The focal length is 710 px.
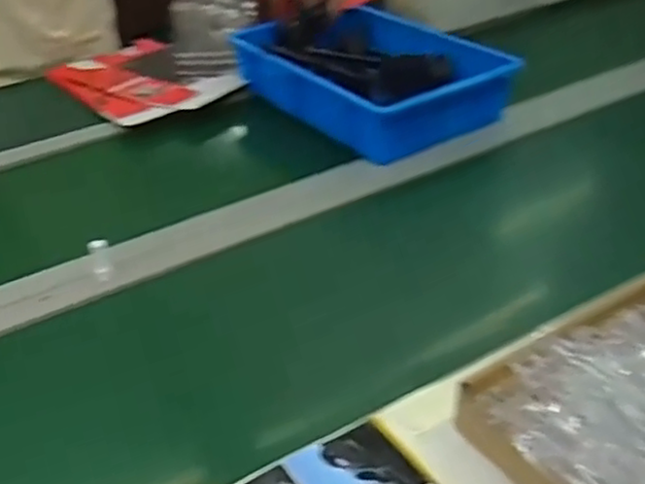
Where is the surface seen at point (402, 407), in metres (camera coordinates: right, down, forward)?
(0.069, 0.146, 0.636)

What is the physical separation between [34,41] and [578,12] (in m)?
1.140

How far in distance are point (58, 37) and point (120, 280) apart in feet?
2.541

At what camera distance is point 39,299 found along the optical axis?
0.776 m

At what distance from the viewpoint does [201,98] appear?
3.824ft

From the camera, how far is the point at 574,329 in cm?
63.6

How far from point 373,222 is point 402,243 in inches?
2.57

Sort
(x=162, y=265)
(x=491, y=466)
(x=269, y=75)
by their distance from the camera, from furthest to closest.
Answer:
(x=269, y=75) > (x=162, y=265) > (x=491, y=466)

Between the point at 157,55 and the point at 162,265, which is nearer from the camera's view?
the point at 162,265

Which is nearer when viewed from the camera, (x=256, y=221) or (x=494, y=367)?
(x=494, y=367)

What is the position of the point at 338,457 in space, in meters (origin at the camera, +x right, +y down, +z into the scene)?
(0.012, 0.179, 0.595)

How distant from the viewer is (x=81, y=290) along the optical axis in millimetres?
789

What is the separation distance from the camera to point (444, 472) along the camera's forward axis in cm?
57.8

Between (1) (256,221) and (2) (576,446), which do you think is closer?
(2) (576,446)

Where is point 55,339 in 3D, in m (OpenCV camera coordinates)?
(-0.359, 0.132, 0.926)

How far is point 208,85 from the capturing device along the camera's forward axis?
47.63 inches

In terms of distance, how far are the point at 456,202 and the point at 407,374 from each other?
44.9 cm

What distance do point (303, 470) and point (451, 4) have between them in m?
1.229

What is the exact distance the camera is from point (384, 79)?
1217 mm

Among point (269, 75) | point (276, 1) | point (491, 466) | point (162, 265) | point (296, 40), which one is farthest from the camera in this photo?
point (276, 1)

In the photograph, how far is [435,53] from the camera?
1.102m

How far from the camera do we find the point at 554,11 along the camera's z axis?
164.0cm

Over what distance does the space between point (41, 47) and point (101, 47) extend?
141mm
